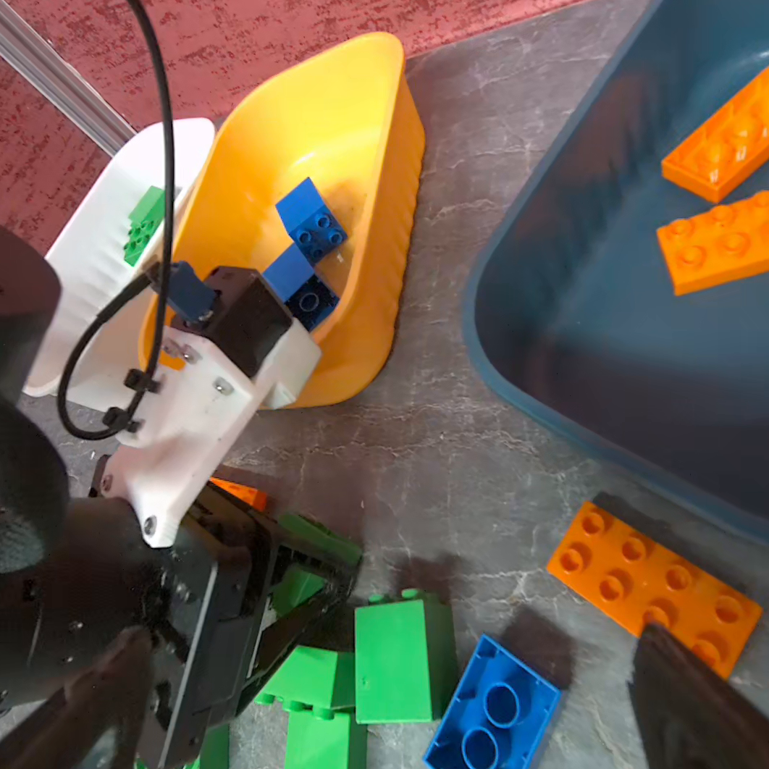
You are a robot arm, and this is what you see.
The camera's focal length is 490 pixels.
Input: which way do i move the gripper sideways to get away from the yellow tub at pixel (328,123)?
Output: Right
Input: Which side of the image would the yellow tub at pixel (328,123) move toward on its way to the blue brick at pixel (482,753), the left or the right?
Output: Right
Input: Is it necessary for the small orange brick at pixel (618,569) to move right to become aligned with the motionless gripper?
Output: No
